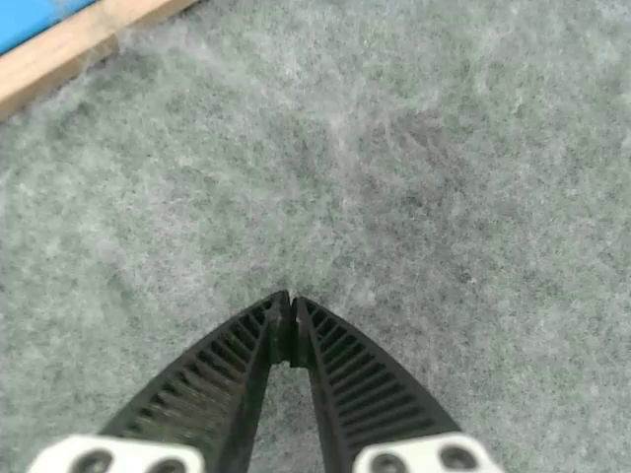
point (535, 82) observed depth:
17.1 cm
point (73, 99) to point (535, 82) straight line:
16.1 cm
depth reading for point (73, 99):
13.1 cm
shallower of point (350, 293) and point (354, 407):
Point (354, 407)
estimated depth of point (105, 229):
12.9 cm
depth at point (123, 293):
12.8 cm
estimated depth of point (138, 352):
12.7 cm
